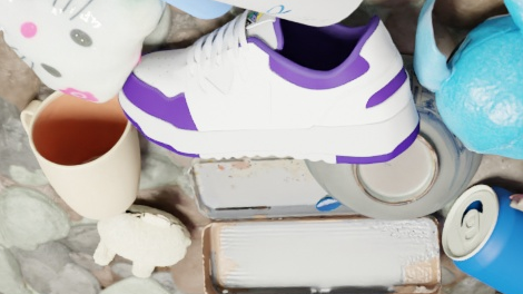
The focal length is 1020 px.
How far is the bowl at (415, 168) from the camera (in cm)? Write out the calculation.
Opposite edges: (343, 206), (452, 132)
Actual size ≈ 10.4 cm
Size in pixels = √((452 − 343)² + (206 − 132)²) = 132 px
Distance = focal length × actual size / size in pixels = 1020 × 10.4 / 132 = 80.4 cm
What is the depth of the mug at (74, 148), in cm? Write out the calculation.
Opposite edges: (80, 98), (81, 216)
Actual size ≈ 9.9 cm
Size in pixels = √((81 − 80)² + (216 − 98)²) = 118 px
Distance = focal length × actual size / size in pixels = 1020 × 9.9 / 118 = 85.6 cm
